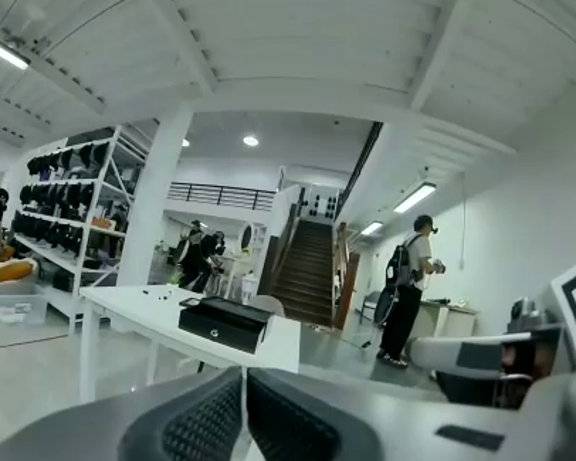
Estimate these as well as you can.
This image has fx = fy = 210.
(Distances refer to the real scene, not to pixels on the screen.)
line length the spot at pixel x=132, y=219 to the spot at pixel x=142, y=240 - 0.26m.
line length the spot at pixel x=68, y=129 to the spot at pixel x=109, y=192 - 2.87m.
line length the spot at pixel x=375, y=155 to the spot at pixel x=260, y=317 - 3.26m.
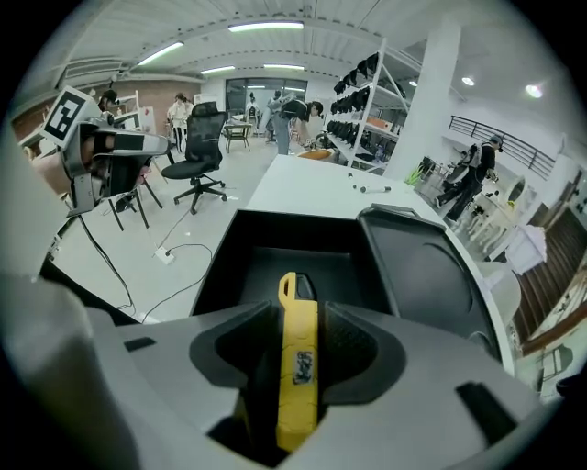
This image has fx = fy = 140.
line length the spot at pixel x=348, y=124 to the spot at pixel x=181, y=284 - 2.38m.
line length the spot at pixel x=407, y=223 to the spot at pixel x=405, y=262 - 0.06m.
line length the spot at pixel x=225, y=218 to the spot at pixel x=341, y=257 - 1.48m.
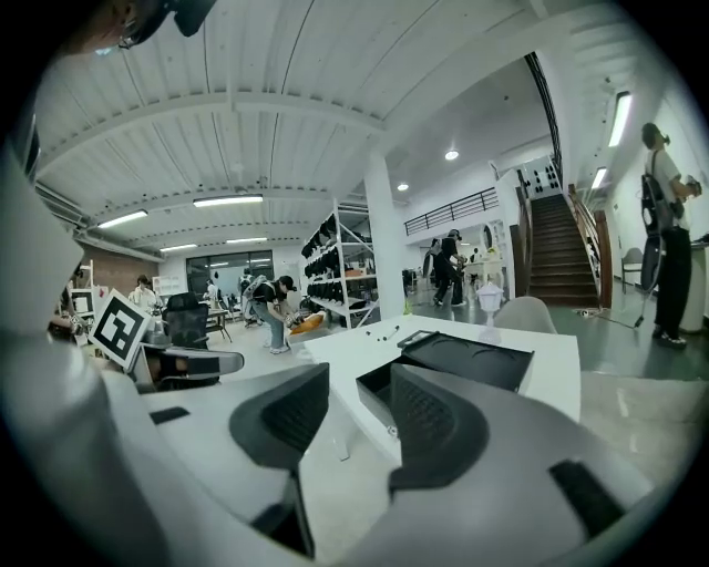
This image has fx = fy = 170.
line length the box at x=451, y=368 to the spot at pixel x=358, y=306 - 2.01m.
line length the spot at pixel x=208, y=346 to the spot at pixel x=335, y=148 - 4.31m.
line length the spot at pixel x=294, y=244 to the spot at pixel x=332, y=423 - 5.35m.
